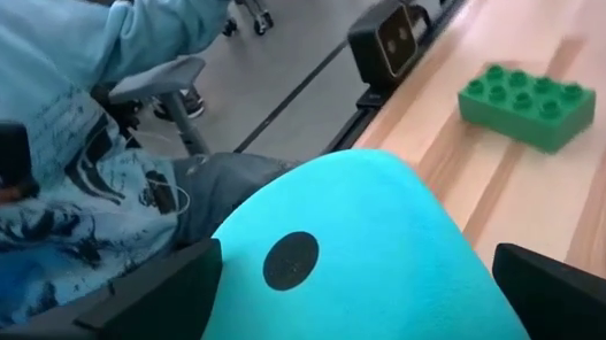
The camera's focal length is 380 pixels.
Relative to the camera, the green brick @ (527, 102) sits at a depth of 20cm.
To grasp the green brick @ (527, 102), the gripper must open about 4cm.
